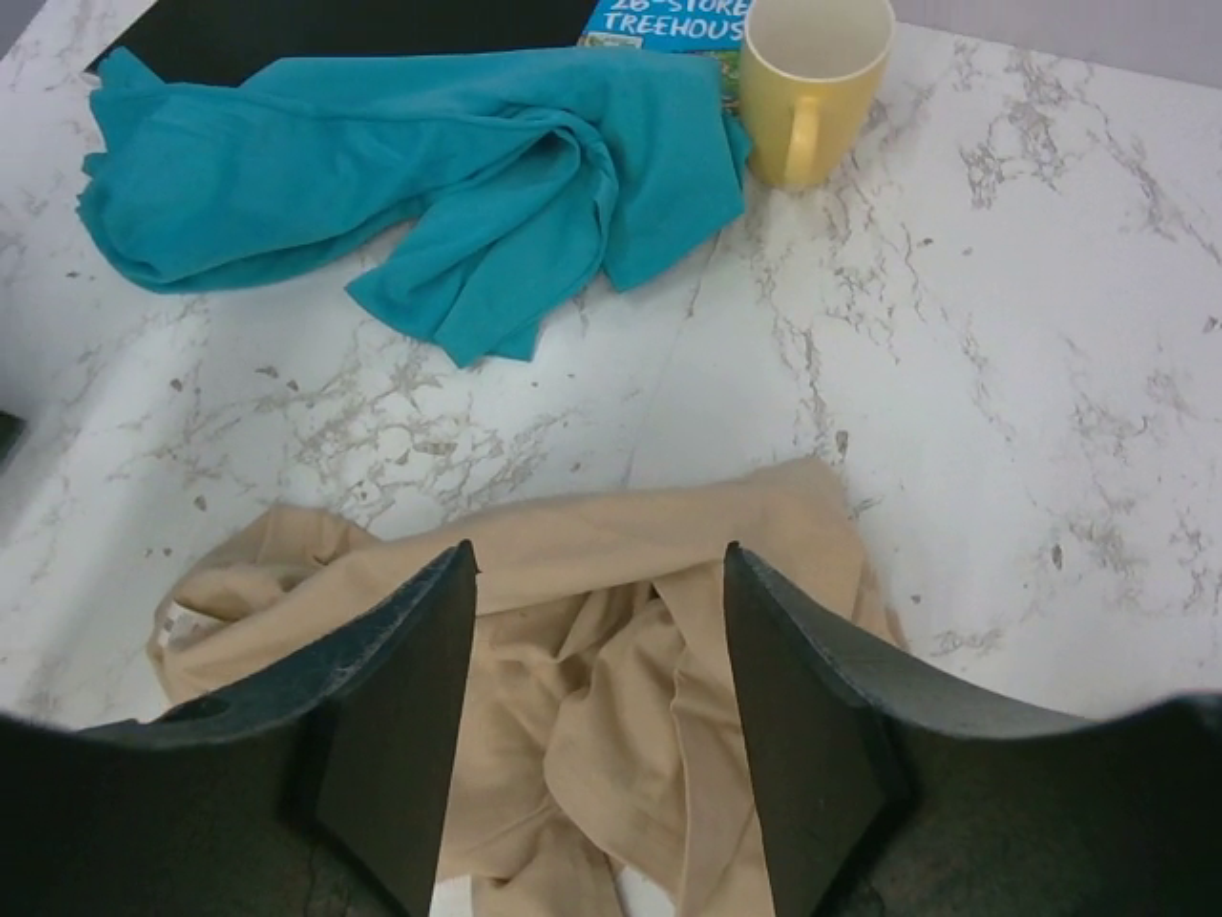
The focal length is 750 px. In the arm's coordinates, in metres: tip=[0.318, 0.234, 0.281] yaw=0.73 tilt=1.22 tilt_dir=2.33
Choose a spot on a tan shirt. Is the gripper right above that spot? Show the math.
Tan shirt: pixel (611, 629)
Spot straight below the gripper: (645, 662)
Offset right in the picture ≈ -0.017 m
Offset up in the picture ≈ 0.017 m
Picture right, in the arm's axes = (cos(yaw), sin(yaw)) = (cos(0.73), sin(0.73)) = (0.745, 0.667)
Picture up, in the arm's axes = (-sin(yaw), cos(yaw)) = (-0.667, 0.745)
Move = offset right * picture right + offset up * picture up = -0.017 * (0.745, 0.667) + 0.017 * (-0.667, 0.745) = (-0.024, 0.001) m
Target = tip + move = (0.318, 0.234) + (-0.024, 0.001) = (0.294, 0.235) m
Distance to move = sqrt((-0.024)^2 + 0.001^2) = 0.024 m
Lined up (within 0.02 m)? 0.024 >= 0.02, so no
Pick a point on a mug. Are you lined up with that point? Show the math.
Mug: pixel (812, 86)
Spot straight below the gripper: (645, 662)
Offset right in the picture ≈ 0.097 m
Offset up in the picture ≈ 0.284 m
Picture right, in the arm's axes = (cos(yaw), sin(yaw)) = (cos(0.73), sin(0.73)) = (0.745, 0.667)
Picture up, in the arm's axes = (-sin(yaw), cos(yaw)) = (-0.667, 0.745)
Move = offset right * picture right + offset up * picture up = 0.097 * (0.745, 0.667) + 0.284 * (-0.667, 0.745) = (-0.117, 0.276) m
Target = tip + move = (0.318, 0.234) + (-0.117, 0.276) = (0.201, 0.510) m
Distance to move = sqrt((-0.117)^2 + 0.276^2) = 0.300 m
Lined up (within 0.02 m)? 0.300 >= 0.02, so no
